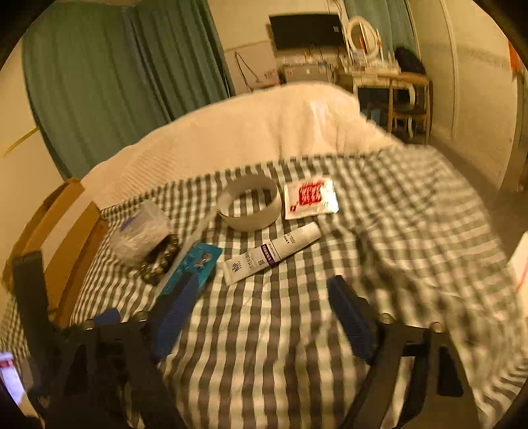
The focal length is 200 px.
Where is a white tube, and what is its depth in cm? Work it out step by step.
Location: (259, 258)
Opposite edges: (224, 274), (320, 231)
Size in pixels = sqrt((320 - 224)^2 + (274 - 231)^2) = 105 px
True size ≈ 11.3 cm
Distance from the camera = focal length * true size / size in pixels = 200 * 11.3 / 105 = 21.5 cm
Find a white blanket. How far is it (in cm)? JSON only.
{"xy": [299, 119], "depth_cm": 38.6}
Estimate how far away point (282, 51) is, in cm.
151.2
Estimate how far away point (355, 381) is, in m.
0.103
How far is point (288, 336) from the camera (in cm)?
14.7
